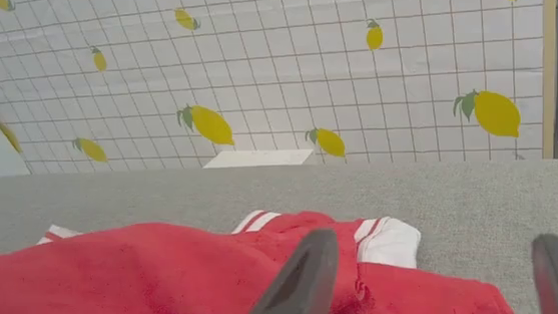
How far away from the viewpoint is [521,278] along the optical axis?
0.794ft

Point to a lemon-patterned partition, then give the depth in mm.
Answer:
[256,40], 985 mm

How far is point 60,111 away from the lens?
129.3cm

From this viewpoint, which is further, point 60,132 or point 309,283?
point 60,132

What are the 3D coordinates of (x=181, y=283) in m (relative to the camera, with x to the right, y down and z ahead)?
(-0.043, 0.059, 0.246)

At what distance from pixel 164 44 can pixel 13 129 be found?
1.769 feet

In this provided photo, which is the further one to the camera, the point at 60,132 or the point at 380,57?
the point at 60,132

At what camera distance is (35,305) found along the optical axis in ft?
0.772

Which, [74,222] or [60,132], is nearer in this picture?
[74,222]

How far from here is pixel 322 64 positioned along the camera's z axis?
37.36 inches

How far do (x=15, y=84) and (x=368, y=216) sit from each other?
116.9 cm

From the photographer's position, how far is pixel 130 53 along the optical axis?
1123mm

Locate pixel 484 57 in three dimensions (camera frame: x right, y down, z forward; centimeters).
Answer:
(34.5, -17.3, 80.2)

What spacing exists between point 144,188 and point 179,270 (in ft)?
0.843

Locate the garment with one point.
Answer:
[127, 313]

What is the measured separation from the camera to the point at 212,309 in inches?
9.23

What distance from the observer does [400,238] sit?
0.894 feet

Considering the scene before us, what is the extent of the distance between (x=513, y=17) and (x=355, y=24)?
0.892 feet

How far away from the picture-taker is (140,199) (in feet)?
1.556
